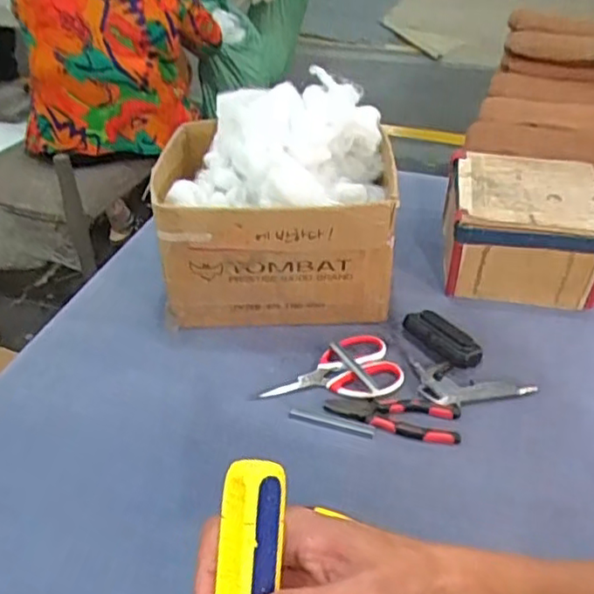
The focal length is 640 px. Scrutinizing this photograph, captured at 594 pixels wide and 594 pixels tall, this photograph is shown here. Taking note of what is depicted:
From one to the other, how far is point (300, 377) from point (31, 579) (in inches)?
14.25

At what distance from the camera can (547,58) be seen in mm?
2263

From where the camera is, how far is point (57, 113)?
1828 mm

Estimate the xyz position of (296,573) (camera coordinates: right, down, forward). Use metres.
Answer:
(0.000, 0.139, 0.320)

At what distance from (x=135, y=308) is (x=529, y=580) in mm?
712

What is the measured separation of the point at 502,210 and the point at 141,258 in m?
0.566

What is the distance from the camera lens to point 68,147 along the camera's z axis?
1.887 m

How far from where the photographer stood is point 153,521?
0.629m

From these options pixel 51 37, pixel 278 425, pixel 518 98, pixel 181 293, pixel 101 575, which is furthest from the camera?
pixel 518 98

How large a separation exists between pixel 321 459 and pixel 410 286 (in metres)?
0.328

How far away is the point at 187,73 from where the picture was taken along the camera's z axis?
2.524 meters

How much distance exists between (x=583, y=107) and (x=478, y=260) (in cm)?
140.7

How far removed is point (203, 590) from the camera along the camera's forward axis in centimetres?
30.3

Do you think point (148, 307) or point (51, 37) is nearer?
point (148, 307)

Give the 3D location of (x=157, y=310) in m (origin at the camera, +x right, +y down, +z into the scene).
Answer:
(-0.200, 0.019, 0.911)

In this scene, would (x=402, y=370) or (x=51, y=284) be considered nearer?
(x=402, y=370)

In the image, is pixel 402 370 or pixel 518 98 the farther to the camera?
pixel 518 98

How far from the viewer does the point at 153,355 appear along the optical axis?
83.0 cm

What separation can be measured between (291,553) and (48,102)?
1804mm

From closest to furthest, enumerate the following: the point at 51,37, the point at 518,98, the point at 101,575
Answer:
the point at 101,575 < the point at 51,37 < the point at 518,98

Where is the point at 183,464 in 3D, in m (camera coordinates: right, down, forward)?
(-0.123, 0.181, 0.689)

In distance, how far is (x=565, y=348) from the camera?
0.842 m

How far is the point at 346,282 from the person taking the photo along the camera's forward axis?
0.825 metres
